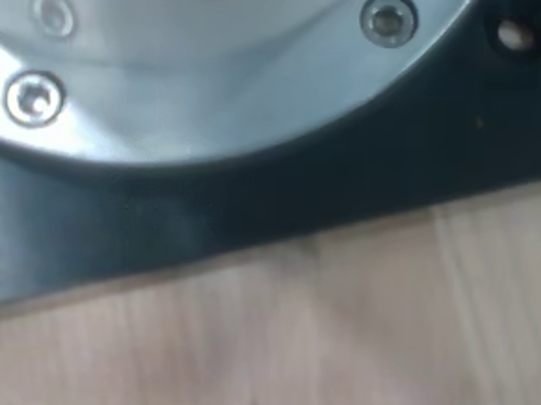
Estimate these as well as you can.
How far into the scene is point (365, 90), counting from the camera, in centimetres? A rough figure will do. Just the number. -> 17
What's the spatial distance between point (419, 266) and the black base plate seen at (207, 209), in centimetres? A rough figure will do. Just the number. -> 3
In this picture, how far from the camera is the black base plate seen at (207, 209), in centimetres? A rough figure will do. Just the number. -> 18
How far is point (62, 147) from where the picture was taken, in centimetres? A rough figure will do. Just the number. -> 17
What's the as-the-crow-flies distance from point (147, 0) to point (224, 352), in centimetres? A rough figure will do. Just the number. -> 5
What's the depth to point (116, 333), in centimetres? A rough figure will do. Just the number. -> 18
